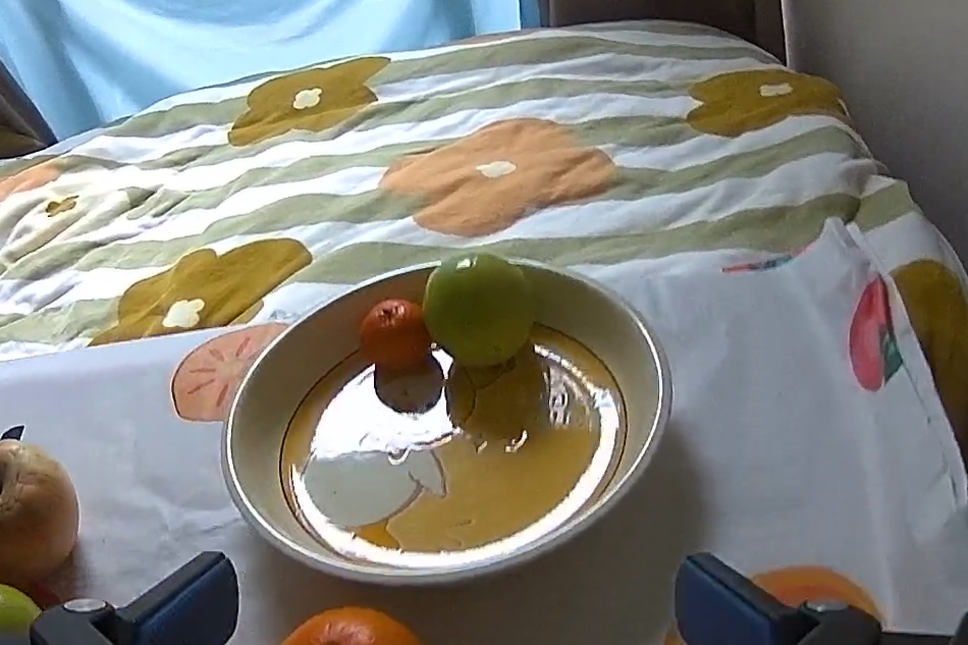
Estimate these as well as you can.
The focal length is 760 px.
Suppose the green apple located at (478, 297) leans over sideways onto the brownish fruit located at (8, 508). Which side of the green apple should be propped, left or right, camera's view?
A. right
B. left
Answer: B. left
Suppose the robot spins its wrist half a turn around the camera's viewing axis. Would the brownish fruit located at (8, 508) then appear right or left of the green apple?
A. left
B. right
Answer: B. right
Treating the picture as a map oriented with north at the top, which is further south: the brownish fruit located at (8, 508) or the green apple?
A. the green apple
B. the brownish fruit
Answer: B. the brownish fruit
